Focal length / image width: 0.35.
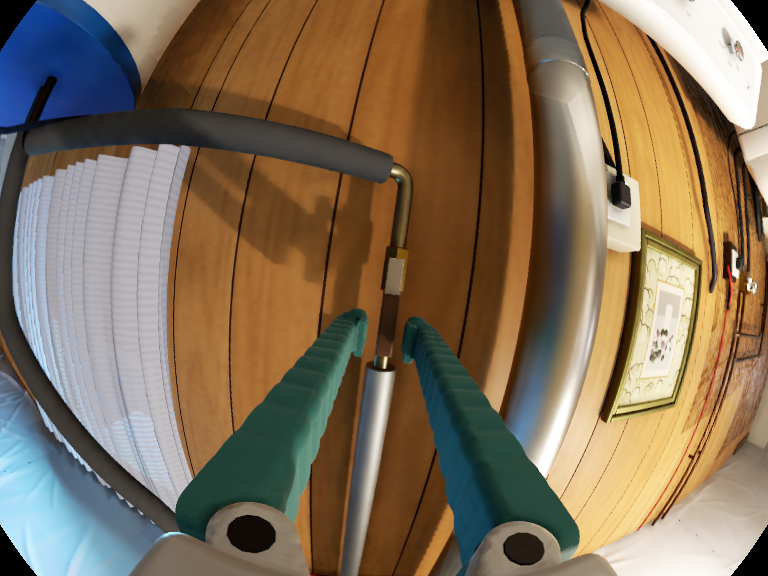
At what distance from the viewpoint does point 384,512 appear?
42.5 centimetres

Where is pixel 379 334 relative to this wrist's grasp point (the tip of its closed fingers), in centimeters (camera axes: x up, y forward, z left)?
(-0.2, 1.5, 0.6)

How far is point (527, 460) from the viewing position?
6.9 cm

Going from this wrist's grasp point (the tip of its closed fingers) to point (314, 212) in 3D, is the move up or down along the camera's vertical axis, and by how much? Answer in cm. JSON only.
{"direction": "up", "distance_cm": 16.8}

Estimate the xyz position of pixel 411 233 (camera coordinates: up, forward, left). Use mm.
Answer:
(81, 397, -41)

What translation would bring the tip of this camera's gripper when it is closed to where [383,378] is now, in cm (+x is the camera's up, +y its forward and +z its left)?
(-6.5, 3.8, 0.2)

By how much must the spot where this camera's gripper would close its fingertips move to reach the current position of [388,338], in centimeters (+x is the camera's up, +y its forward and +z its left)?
(-0.7, 1.5, -0.4)

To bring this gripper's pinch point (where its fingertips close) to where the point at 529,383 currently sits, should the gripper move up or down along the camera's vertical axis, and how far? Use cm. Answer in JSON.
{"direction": "down", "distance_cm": 5.8}

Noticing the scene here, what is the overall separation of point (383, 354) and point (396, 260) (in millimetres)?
111

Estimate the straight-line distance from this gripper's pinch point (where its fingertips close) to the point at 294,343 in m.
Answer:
0.18

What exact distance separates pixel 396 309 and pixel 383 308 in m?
0.01

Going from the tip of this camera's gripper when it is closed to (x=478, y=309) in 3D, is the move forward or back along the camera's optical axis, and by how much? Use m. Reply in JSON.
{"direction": "forward", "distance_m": 0.103}

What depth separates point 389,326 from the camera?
1.025 feet

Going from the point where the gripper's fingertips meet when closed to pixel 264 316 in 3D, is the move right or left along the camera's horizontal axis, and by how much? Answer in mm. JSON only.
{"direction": "left", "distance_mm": 192}

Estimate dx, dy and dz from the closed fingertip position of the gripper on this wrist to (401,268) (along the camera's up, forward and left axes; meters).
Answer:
(0.074, 0.012, -0.019)

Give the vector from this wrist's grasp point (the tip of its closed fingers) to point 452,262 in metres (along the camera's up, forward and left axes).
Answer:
(0.090, 0.100, -0.102)

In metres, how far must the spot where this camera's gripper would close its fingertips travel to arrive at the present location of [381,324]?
0.02

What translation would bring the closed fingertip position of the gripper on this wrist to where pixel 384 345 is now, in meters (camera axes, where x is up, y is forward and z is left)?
(-0.015, 0.015, 0.000)

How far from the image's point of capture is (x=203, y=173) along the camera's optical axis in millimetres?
393
